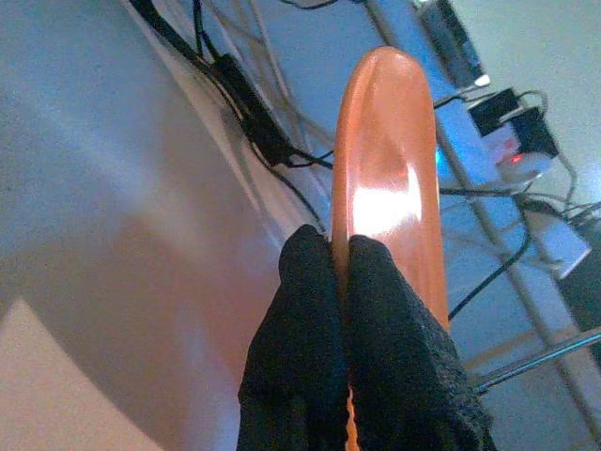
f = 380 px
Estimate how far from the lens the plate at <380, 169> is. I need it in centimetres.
Looks like 17.2 cm.
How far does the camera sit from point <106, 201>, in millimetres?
I'd say 134 mm.
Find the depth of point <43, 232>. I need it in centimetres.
Depth: 10.3 cm.
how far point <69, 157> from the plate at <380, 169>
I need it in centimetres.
12.2 cm
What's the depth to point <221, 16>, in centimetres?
I'd say 43.5 cm.
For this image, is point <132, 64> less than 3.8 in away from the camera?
no
